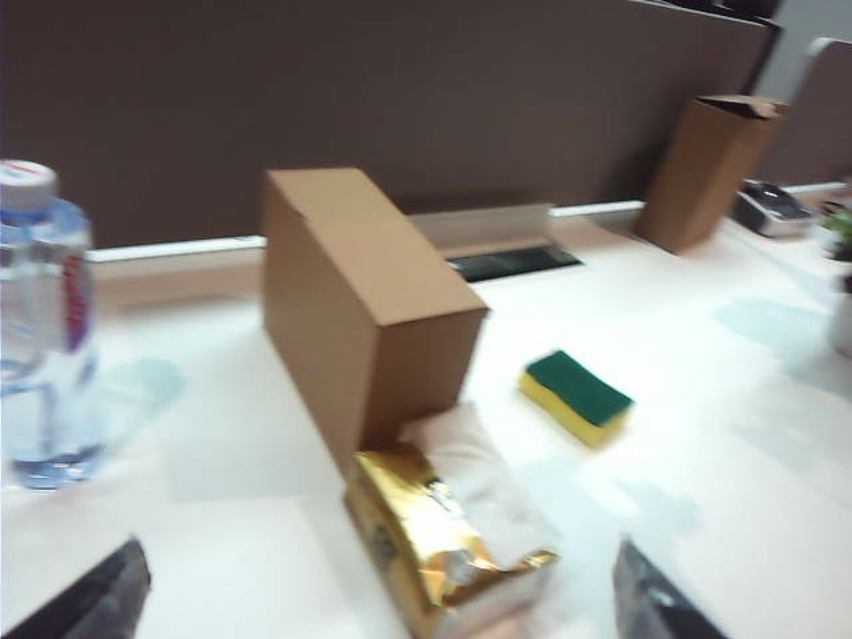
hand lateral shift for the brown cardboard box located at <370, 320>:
Left 3.8 centimeters.
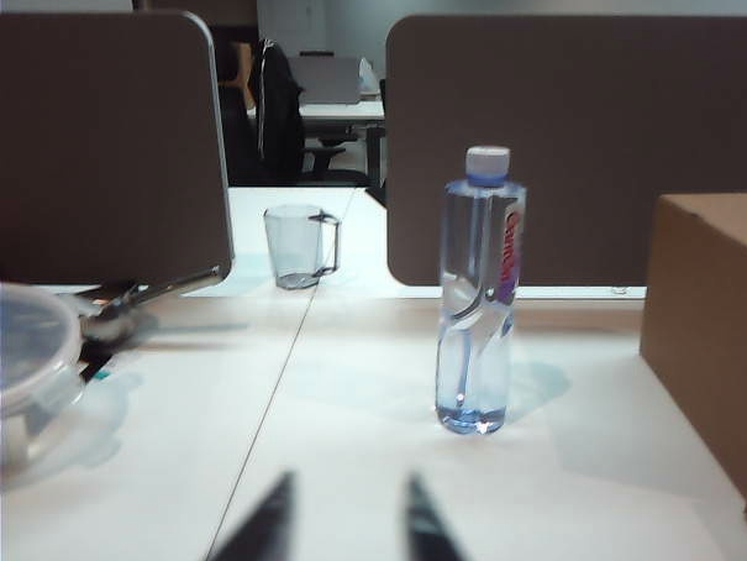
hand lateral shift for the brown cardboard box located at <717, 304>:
Right 24.9 centimeters.
